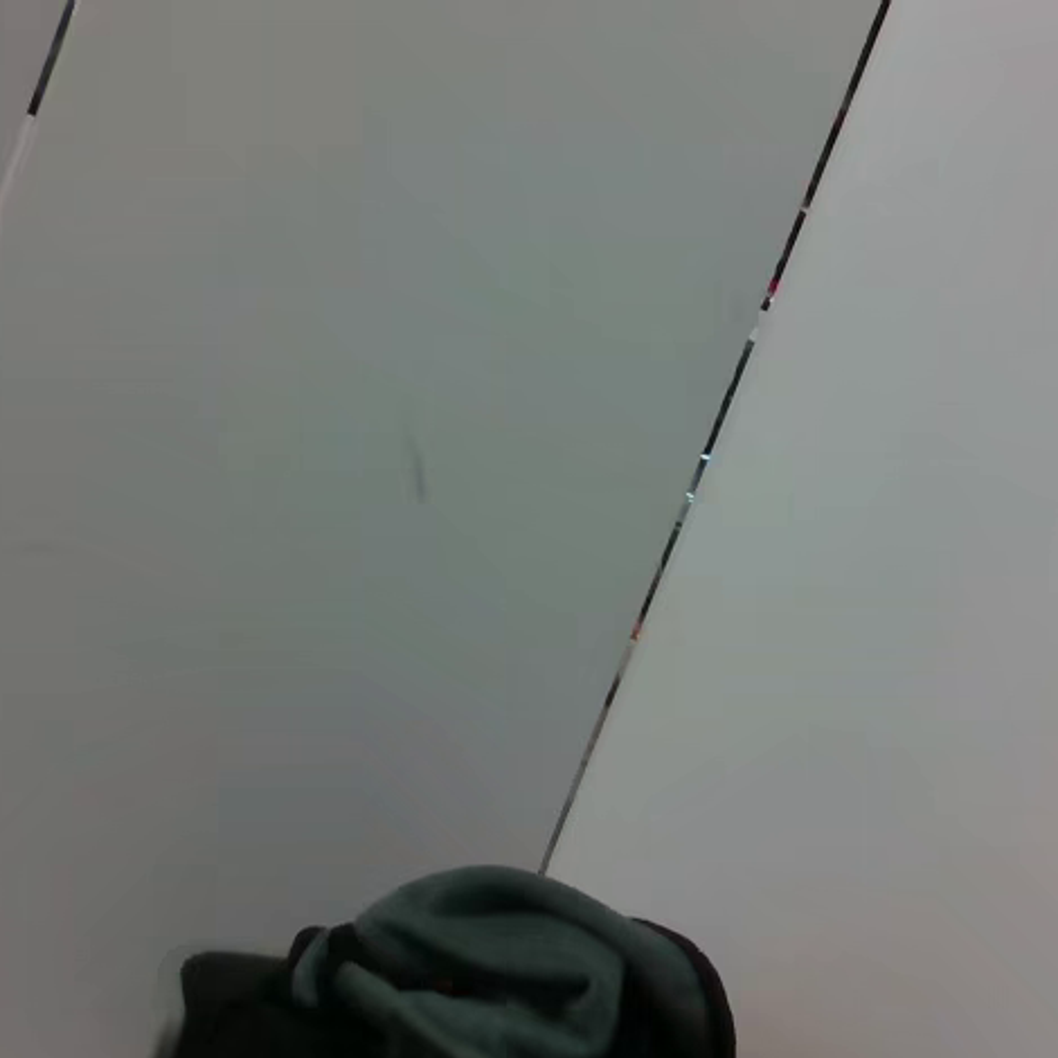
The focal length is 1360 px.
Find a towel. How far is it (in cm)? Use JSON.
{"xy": [480, 980], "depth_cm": 53.9}
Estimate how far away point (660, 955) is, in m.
0.568
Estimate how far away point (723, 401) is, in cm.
78.3
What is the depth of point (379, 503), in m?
0.715
